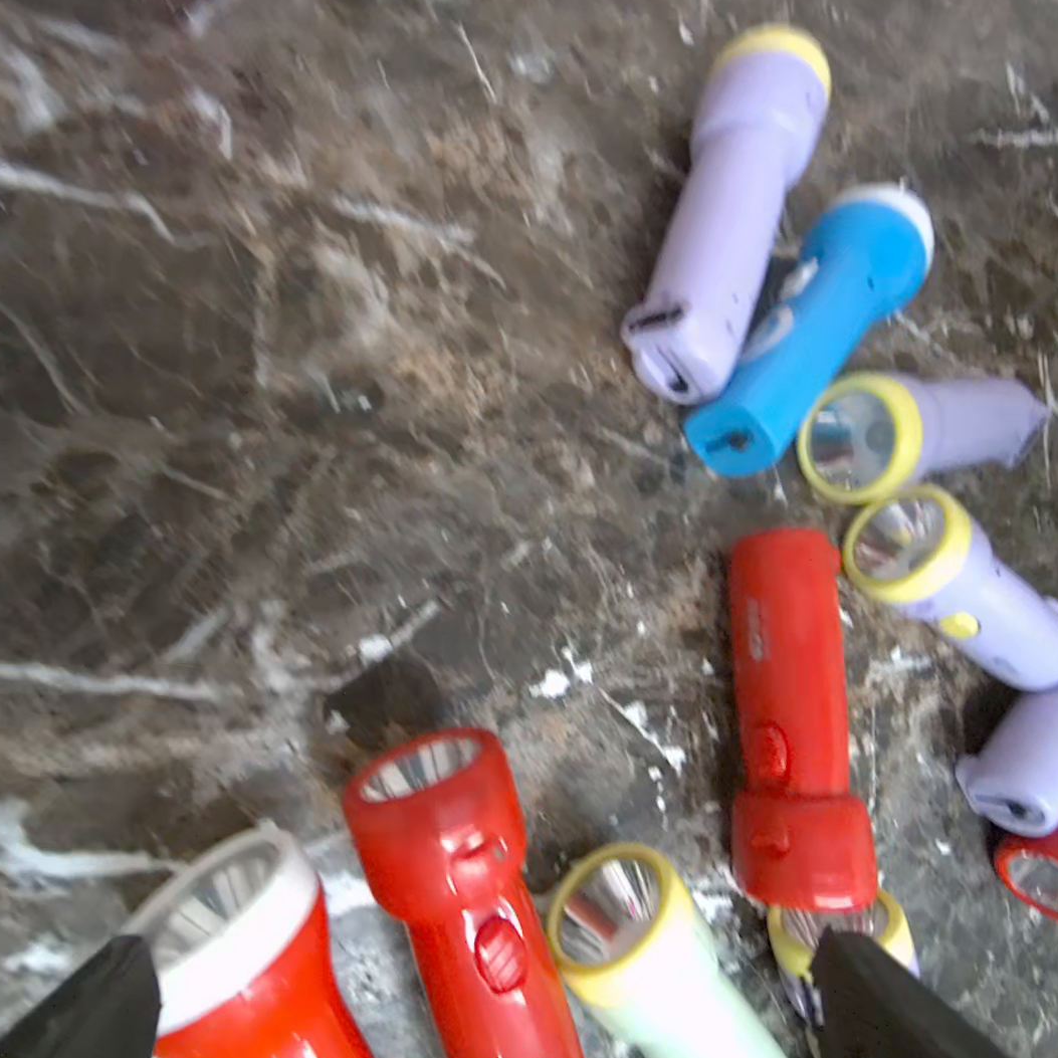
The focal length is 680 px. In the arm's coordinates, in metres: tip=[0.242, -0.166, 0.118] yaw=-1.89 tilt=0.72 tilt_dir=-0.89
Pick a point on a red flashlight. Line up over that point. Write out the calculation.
Red flashlight: at (433, 810)
Going straight down, the gripper lands at: (319, 821)
Gap right in the image ≈ 0.018 m
Gap up in the image ≈ 0.008 m
Image right, in the arm's axes = (cos(yaw), sin(yaw)) = (cos(-1.89), sin(-1.89)) = (-0.314, -0.949)
Image up, in the arm's axes = (-sin(yaw), cos(yaw)) = (0.949, -0.314)
Move = gap right · image right + gap up · image up = 0.018 · (-0.314, -0.949) + 0.008 · (0.949, -0.314) = (0.002, -0.020) m
Goal = tip + move = (0.242, -0.166) + (0.002, -0.020) = (0.244, -0.186) m
Distance to move = √(0.002² + (-0.020)²) = 0.02010 m
Lined up before moving (within 0.02 m)? 0.02010 ≥ 0.02, so no
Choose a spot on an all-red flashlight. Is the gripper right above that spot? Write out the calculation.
All-red flashlight: at (802, 823)
Going straight down, the gripper lands at: (319, 821)
Gap right in the image ≈ 0.151 m
Gap up in the image ≈ -0.007 m
Image right, in the arm's axes = (cos(yaw), sin(yaw)) = (cos(-1.89), sin(-1.89)) = (-0.314, -0.949)
Image up, in the arm's axes = (-sin(yaw), cos(yaw)) = (0.949, -0.314)
Move = gap right · image right + gap up · image up = 0.151 · (-0.314, -0.949) + (-0.007) · (0.949, -0.314) = (-0.054, -0.141) m
Goal = tip + move = (0.242, -0.166) + (-0.054, -0.141) = (0.188, -0.307) m
Distance to move = √((-0.054)² + (-0.141)²) = 0.151 m
Lined up (within 0.02 m)? 0.151 ≥ 0.02, so no
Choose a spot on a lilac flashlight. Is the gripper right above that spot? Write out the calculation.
Lilac flashlight: at (768, 90)
Going straight down, the gripper lands at: (319, 821)
Gap right in the image ≈ 0.138 m
Gap up in the image ≈ 0.227 m
Image right, in the arm's axes = (cos(yaw), sin(yaw)) = (cos(-1.89), sin(-1.89)) = (-0.314, -0.949)
Image up, in the arm's axes = (-sin(yaw), cos(yaw)) = (0.949, -0.314)
Move = gap right · image right + gap up · image up = 0.138 · (-0.314, -0.949) + 0.227 · (0.949, -0.314) = (0.172, -0.202) m
Goal = tip + move = (0.242, -0.166) + (0.172, -0.202) = (0.414, -0.368) m
Distance to move = √(0.172² + (-0.202)²) = 0.265 m
Lined up (within 0.02 m)? 0.265 ≥ 0.02, so no
